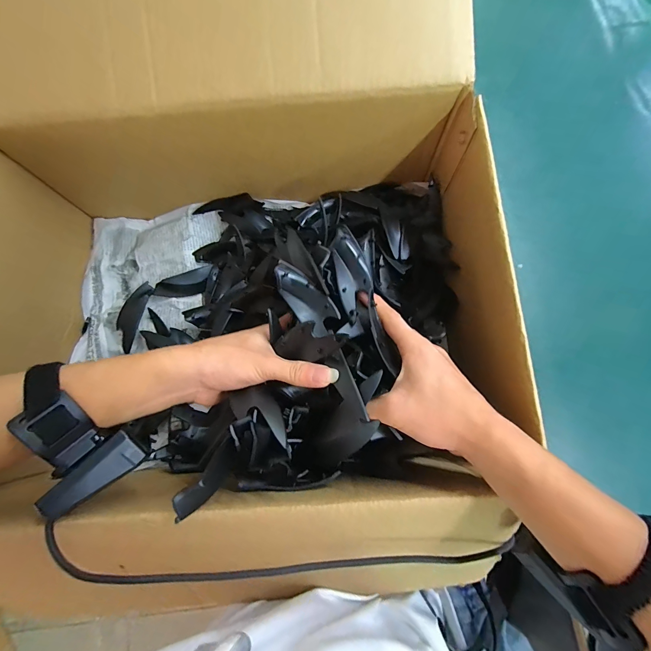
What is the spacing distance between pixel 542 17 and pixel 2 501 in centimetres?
103.6

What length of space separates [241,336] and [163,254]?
262mm

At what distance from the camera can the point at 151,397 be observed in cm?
25.5

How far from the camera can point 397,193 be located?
0.471m

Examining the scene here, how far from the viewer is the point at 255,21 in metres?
0.303

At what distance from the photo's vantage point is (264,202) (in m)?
0.451

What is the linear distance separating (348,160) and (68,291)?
1.316 ft

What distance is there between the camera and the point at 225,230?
0.482 metres

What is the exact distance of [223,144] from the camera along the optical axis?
35.8 centimetres

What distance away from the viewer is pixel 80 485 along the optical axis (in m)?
0.241

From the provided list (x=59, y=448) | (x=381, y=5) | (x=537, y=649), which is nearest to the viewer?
(x=59, y=448)

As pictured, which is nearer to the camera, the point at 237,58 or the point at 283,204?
the point at 237,58

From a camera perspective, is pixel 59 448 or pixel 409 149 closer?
pixel 59 448

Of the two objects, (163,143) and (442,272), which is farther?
(442,272)

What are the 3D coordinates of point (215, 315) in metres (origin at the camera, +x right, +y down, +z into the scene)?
(-0.139, -0.013, 0.410)

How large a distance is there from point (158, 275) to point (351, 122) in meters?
0.327

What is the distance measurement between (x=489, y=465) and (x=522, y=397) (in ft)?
0.247

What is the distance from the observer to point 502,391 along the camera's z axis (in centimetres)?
28.5

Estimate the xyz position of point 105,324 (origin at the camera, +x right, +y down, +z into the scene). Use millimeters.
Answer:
(-300, -1, 444)

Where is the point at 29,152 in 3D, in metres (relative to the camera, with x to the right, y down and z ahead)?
(-0.322, -0.188, 0.354)

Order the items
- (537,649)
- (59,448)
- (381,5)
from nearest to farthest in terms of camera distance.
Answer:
(59,448)
(381,5)
(537,649)

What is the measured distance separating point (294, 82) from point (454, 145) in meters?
0.182

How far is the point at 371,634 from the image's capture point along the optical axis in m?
0.283
